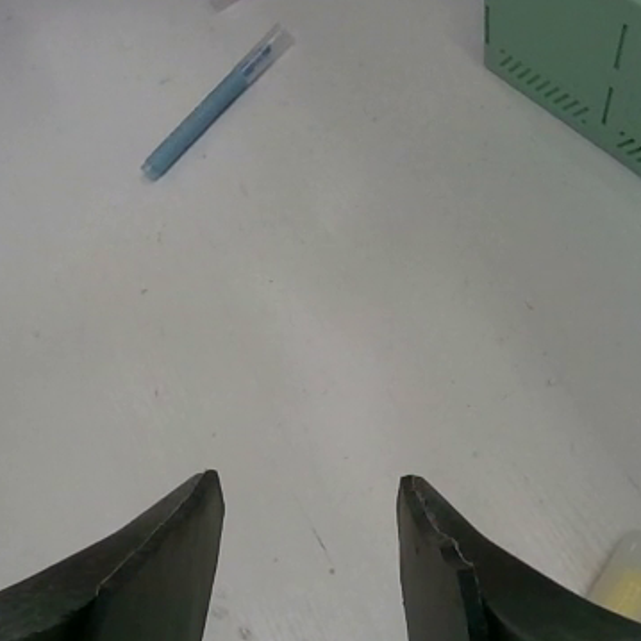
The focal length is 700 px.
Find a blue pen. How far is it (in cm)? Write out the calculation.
Pixel: (275, 40)
Endpoints: (145, 174), (286, 32)
Span in the image = √((286 - 145)² + (174 - 32)²) = 200 px
Real span ≈ 12.3 cm
Distance from the camera = focal length · real span / span in the image = 700 · 12.3 / 200 = 43.0 cm
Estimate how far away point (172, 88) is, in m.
0.423
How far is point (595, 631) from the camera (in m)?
0.071
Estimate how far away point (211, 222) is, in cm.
38.6
